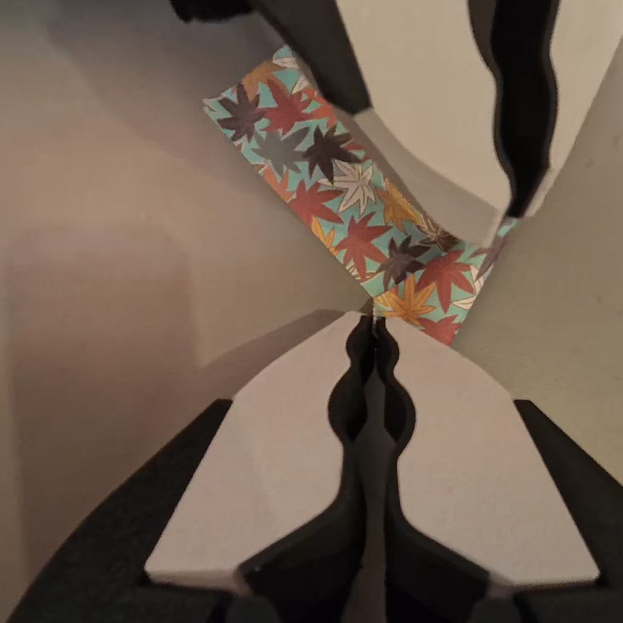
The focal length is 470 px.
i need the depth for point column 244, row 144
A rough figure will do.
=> Its depth is about 16 centimeters.
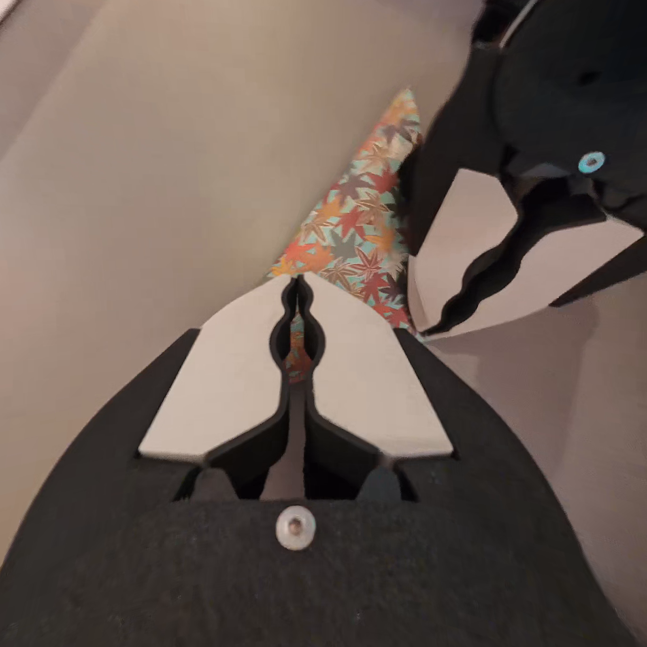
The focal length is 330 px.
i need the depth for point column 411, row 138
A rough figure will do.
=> Its depth is about 18 centimeters.
